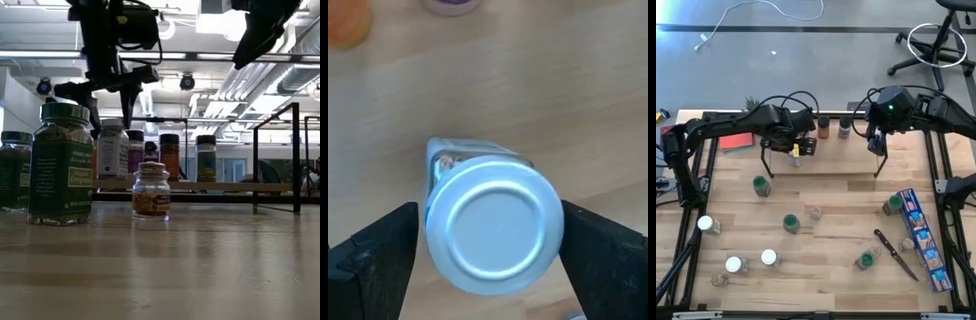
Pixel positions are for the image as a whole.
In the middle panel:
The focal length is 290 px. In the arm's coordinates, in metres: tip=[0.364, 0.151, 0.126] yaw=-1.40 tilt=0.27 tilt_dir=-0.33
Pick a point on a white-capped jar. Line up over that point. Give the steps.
White-capped jar: pixel (493, 225)
Going straight down, the gripper lands at: (481, 212)
Offset right in the picture ≈ -0.001 m
Offset up in the picture ≈ 0.002 m
Picture right, in the arm's axes = (cos(yaw), sin(yaw)) = (cos(-1.40), sin(-1.40)) = (0.170, -0.985)
Picture up, in the arm's axes = (-sin(yaw), cos(yaw)) = (0.985, 0.170)
Move = offset right · picture right + offset up · picture up = -0.001 · (0.170, -0.985) + 0.002 · (0.985, 0.170) = (0.002, 0.001) m
Goal = tip + move = (0.364, 0.151) + (0.002, 0.001) = (0.366, 0.152) m
Distance to move = √(0.002² + 0.001²) = 0.002 m
Lined up before moving (within 0.02 m)? 0.002 < 0.02, so yes
